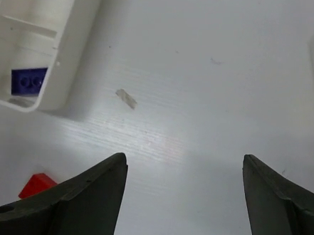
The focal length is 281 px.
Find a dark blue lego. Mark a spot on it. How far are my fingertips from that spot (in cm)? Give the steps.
Where the fingertips would meet: pixel (183, 160), depth ≈ 14.9 cm
Dark blue lego: pixel (29, 81), depth ≈ 33.1 cm
Forward = object depth − fingertip depth = 33.1 − 14.9 = 18.2 cm
Right of the fingertips ≈ -19.1 cm
Down from the fingertips ≈ -7.1 cm
Straight-line distance = √(forward² + right² + down²) = √(18.2² + (-19.1)² + (-7.1)²) = 27.3 cm
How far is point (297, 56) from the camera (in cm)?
33.0
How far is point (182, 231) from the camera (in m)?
0.320
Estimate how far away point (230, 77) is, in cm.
33.3
